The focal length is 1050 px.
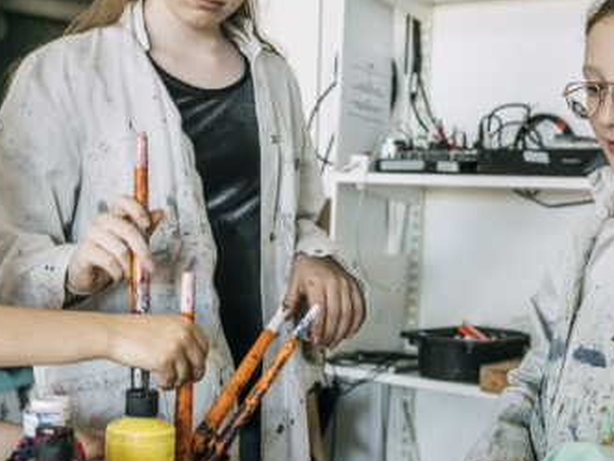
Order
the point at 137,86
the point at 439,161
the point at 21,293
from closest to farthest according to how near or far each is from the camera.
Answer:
the point at 21,293 → the point at 137,86 → the point at 439,161

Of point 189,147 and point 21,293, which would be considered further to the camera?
point 189,147

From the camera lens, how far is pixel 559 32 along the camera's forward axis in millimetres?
2830

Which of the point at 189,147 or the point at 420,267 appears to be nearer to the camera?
the point at 189,147

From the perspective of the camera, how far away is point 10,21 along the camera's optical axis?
582 cm

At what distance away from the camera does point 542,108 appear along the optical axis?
2.86m

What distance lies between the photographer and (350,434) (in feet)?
10.3

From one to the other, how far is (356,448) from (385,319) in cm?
47

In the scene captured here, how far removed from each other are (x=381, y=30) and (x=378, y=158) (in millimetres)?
427

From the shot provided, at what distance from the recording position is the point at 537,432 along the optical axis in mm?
1480

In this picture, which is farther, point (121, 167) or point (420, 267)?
point (420, 267)

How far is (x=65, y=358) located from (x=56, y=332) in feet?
0.10

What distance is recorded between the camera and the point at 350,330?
4.74ft

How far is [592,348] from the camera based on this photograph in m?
1.42

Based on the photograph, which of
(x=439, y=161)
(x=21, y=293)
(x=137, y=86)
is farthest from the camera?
(x=439, y=161)

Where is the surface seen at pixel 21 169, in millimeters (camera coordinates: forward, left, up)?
(1398, 384, 82)

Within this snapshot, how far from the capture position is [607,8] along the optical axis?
1.54 meters

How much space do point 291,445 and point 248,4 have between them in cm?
70

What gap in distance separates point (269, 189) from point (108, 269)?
0.52 metres

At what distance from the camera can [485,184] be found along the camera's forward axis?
2578 mm

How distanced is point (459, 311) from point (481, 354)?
1.51 feet

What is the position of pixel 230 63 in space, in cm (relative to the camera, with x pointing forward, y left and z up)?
(162, 12, 26)

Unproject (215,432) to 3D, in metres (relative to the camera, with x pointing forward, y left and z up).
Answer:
(1.08, 0.10, -0.21)
